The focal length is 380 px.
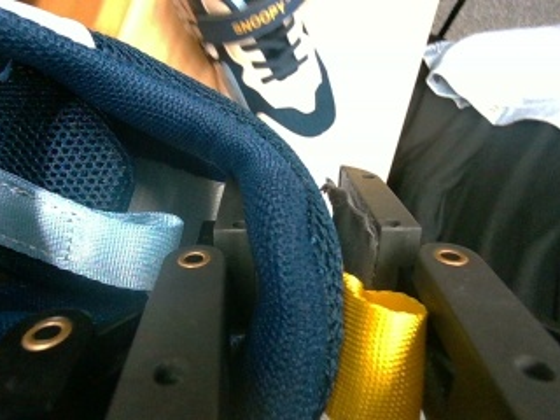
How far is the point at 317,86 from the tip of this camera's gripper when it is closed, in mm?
226

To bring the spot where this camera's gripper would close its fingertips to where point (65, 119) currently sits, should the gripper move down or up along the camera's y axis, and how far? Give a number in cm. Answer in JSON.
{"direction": "up", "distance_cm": 2.2}

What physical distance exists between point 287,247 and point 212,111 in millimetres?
39

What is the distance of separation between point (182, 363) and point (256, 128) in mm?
58

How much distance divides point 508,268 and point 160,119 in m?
0.336

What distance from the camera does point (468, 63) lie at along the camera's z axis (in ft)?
1.422

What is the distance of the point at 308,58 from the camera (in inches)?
12.02

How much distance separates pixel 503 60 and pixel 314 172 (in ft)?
0.852

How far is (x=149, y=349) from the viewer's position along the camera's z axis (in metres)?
0.057

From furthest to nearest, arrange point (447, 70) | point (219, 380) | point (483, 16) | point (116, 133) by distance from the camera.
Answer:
point (483, 16) > point (447, 70) > point (116, 133) > point (219, 380)

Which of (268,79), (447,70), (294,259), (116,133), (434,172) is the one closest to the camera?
(294,259)

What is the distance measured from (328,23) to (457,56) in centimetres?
17.4

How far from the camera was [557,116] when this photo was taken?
0.363 meters

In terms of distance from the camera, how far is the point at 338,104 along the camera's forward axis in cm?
36.2

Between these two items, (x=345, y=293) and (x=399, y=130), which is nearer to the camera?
(x=345, y=293)

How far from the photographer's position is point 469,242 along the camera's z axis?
0.362 meters

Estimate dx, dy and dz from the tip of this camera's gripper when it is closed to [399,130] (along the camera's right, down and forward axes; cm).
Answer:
(11.1, -7.2, 25.7)

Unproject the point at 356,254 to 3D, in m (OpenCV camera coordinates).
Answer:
(0.019, 0.011, 0.095)

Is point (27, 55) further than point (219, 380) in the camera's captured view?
Yes

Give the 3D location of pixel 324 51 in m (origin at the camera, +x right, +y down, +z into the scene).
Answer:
(0.043, -0.153, 0.366)

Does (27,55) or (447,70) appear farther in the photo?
(447,70)

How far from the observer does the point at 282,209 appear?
8.1 cm

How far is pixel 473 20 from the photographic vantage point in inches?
45.02

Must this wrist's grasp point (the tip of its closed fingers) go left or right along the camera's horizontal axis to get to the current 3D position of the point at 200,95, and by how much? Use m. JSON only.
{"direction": "left", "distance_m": 0.023}

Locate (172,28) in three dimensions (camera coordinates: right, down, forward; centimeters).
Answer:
(-10.2, -17.1, 35.6)

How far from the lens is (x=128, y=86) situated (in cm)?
8.9
